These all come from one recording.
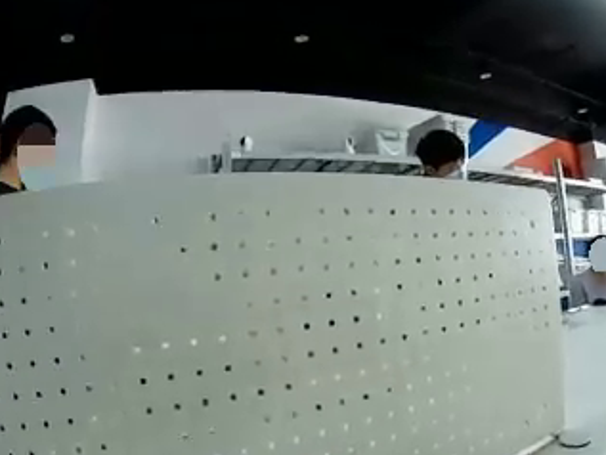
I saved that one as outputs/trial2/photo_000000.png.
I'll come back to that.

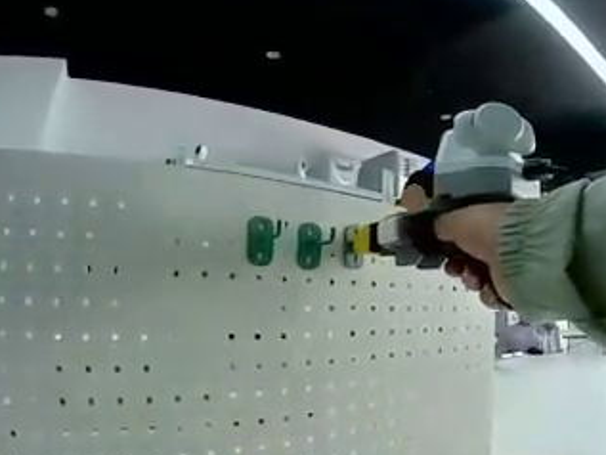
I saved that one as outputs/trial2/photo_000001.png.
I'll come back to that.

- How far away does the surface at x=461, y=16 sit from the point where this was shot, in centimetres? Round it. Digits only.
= 230
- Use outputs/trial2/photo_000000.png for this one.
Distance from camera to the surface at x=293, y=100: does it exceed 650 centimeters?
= No
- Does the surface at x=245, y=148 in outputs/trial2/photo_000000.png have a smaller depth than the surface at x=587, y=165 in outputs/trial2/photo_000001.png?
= Yes
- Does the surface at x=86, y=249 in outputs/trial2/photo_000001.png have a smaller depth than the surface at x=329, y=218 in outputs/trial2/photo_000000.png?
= Yes
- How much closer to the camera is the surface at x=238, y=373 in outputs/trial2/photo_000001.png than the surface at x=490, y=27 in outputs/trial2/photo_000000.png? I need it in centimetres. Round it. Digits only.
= 230
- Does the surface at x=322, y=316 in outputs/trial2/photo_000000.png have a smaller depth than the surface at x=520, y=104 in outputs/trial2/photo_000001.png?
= Yes
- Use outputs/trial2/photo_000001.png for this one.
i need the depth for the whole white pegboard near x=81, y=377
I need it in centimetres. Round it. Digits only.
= 28
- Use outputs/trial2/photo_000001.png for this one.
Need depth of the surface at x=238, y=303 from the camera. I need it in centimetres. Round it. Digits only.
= 35
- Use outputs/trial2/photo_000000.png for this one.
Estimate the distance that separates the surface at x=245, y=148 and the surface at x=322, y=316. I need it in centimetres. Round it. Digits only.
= 214
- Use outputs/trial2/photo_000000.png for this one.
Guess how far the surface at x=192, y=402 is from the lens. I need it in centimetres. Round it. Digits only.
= 32
